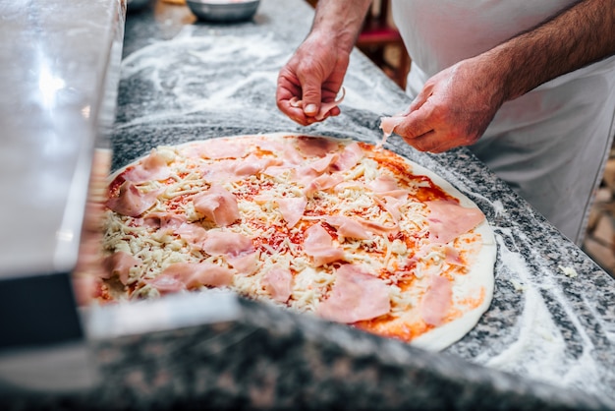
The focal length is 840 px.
<question>The spot at pixel (92, 67) closer than 14 in to the lens? Write 1 for yes and 0 for no.</question>
<answer>0</answer>
<question>Depth reading at the ham slice at pixel (192, 276)?</question>
<answer>approximately 38 in</answer>
<question>How much farther than the spot at pixel (14, 63) is the spot at pixel (525, 213) from the camera?</question>
<answer>approximately 12 in</answer>
<question>What's the depth of the pizza dough at pixel (303, 233) in this frame?</question>
<answer>approximately 41 in</answer>
<question>what depth is the spot at pixel (540, 200) at</question>
<answer>approximately 52 in</answer>
<question>In the actual world, the spot at pixel (92, 67) is how far from the ham slice at pixel (192, 276)?</question>
<answer>approximately 11 in</answer>
